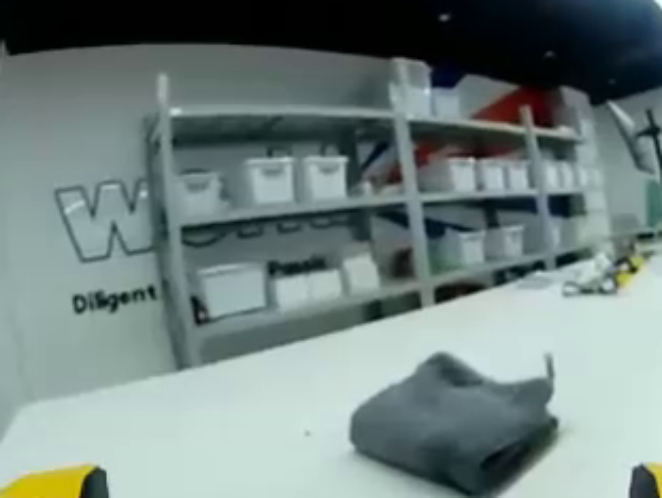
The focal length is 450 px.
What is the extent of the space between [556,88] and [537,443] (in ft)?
17.959

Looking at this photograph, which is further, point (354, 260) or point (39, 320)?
point (354, 260)

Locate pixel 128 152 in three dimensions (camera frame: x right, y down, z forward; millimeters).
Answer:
(-1268, -613, 2589)

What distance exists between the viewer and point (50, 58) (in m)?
2.310

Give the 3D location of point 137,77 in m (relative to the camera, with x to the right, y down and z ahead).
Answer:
(-1.290, -1.138, 2.649)

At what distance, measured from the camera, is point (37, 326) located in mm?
2171

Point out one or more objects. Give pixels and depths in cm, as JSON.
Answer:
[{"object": "folded grey towel", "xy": [454, 422], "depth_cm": 39.0}]

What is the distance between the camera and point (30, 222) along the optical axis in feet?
7.267

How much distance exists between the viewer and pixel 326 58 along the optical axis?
3442 millimetres

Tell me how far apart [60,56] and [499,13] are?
3.345m

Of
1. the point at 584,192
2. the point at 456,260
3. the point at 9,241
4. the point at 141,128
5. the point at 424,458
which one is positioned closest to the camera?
the point at 424,458

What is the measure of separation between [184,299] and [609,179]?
5.406 metres

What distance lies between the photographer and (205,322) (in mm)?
2394

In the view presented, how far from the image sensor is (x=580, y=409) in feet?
1.501

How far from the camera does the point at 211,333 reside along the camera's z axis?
7.405ft

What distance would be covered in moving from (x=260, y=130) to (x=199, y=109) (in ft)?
1.938

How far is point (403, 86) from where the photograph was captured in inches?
116.79

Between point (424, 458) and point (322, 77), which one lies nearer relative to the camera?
point (424, 458)
